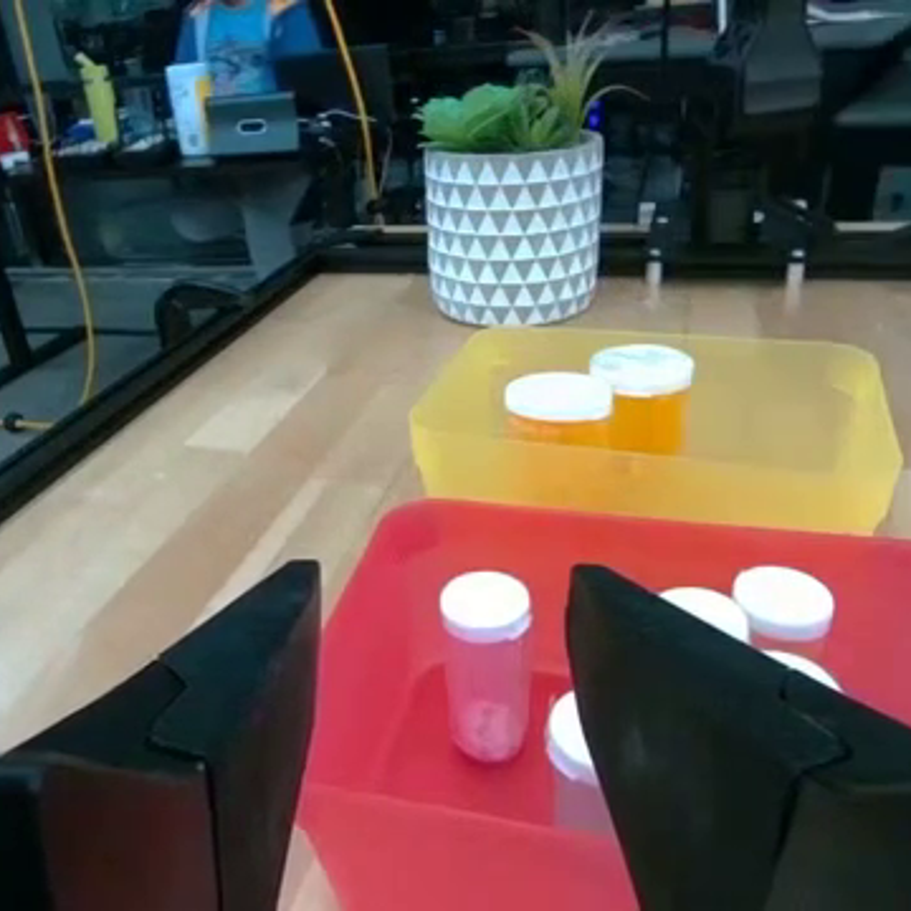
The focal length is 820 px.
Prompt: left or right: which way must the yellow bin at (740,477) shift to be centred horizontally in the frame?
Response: left

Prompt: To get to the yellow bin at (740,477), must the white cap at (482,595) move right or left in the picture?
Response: right

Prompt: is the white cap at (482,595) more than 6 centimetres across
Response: no

